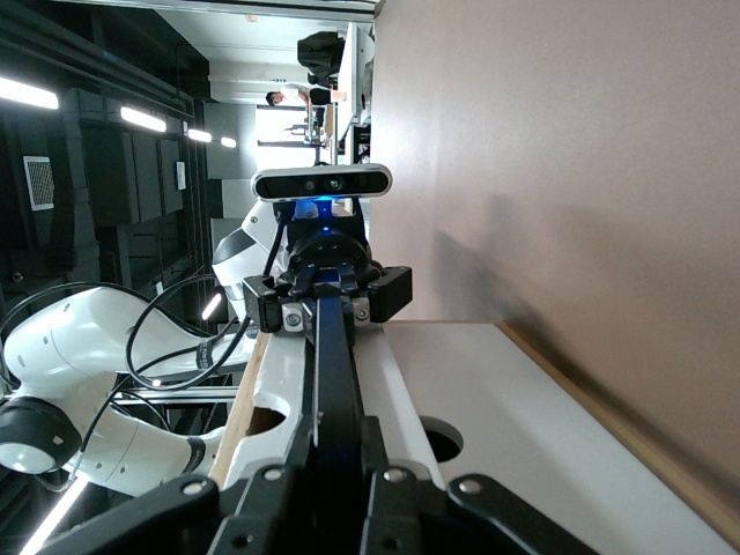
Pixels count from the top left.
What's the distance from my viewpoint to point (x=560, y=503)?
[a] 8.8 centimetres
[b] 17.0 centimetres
b
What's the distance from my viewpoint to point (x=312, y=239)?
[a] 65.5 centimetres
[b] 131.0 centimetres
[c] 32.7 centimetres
c
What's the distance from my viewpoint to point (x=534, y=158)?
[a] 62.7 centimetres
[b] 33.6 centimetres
b
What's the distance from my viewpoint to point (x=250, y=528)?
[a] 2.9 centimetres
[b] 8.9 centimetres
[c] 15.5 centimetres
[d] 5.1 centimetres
b
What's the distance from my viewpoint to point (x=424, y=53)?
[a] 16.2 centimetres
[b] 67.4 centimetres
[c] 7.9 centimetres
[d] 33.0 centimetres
b
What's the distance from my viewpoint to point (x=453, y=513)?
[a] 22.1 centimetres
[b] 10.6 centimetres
b
